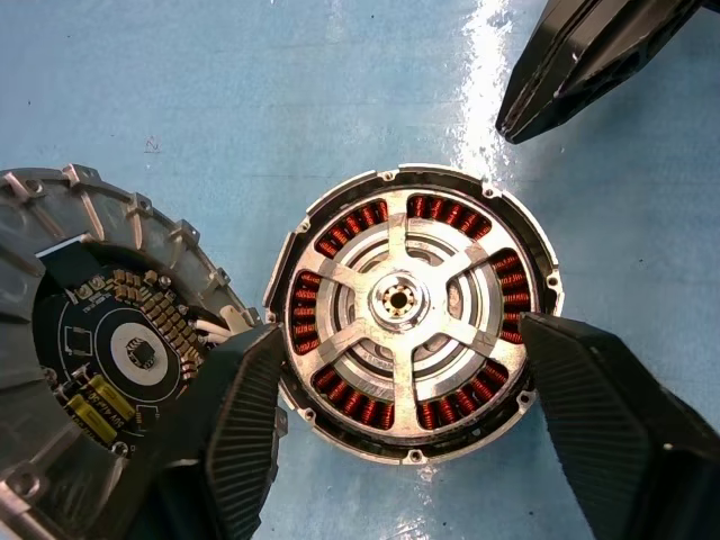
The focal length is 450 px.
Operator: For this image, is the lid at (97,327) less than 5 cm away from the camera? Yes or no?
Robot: No.
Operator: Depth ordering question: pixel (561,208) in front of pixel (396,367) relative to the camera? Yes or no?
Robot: No.
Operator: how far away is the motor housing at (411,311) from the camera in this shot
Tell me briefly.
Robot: That's 13.3 cm.
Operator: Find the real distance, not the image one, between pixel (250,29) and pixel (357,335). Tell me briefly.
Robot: roughly 18.3 cm
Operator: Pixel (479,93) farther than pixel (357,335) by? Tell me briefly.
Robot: Around 5.0 cm, I think.
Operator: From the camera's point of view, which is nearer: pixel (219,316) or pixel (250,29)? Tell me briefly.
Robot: Pixel (219,316) is closer to the camera.
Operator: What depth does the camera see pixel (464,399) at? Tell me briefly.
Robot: Roughly 12.6 cm.
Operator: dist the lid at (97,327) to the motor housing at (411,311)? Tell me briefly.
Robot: 8.2 cm
